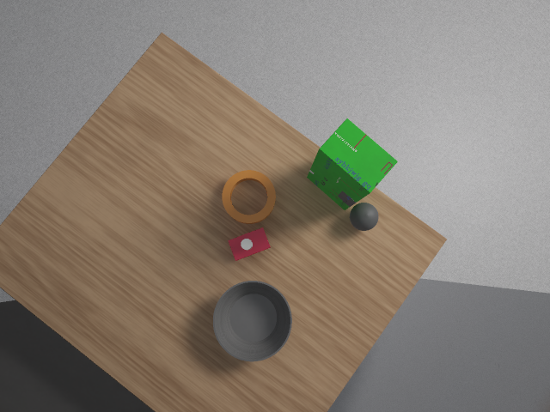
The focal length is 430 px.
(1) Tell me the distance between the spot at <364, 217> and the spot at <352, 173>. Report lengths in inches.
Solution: 8
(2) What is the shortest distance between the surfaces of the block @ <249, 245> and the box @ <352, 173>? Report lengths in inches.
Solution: 6
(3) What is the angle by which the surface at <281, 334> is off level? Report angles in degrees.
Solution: 60
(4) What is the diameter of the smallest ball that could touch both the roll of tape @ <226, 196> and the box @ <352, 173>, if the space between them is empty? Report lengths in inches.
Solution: 3
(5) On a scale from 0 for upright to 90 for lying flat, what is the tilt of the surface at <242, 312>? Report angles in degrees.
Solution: 90
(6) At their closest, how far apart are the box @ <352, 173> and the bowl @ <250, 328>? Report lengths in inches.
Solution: 8
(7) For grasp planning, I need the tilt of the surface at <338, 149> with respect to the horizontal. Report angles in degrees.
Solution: 0
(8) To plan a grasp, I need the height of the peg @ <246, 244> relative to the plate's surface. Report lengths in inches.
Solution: 1
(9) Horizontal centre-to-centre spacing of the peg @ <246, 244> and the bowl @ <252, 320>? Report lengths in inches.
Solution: 6
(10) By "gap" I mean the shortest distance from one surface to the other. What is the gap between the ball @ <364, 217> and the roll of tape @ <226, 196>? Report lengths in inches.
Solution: 6
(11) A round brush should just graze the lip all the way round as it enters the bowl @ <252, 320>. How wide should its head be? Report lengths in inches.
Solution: 6
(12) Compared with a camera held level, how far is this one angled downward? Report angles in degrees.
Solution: 83
